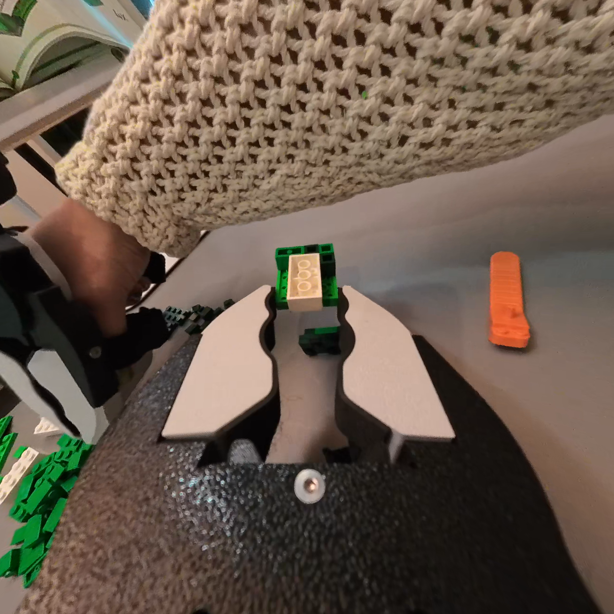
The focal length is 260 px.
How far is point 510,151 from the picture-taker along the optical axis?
11.3cm

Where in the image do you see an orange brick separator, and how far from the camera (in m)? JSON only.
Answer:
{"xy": [508, 299], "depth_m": 0.155}

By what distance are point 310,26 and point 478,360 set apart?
171 millimetres

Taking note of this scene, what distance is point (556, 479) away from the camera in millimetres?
109

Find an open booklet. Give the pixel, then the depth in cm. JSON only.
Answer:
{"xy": [50, 43], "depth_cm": 20.0}

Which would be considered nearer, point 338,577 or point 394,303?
point 338,577

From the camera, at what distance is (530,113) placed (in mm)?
97

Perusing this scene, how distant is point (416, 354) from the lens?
0.086 m

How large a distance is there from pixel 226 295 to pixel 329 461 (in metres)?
0.170

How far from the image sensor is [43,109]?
224mm

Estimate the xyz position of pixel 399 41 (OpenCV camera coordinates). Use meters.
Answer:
(0.033, -0.093, 0.090)

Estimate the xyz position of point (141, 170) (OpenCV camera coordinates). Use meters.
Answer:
(-0.080, -0.066, 0.125)

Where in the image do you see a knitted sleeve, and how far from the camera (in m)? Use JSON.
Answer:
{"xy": [332, 99], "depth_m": 0.099}

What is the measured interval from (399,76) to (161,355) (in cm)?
24.4

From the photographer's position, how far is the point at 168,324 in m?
0.241

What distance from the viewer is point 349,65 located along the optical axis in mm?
95

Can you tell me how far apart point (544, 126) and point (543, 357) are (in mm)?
109

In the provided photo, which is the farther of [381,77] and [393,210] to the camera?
[393,210]

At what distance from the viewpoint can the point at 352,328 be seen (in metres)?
0.097

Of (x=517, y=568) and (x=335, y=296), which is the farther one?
(x=335, y=296)
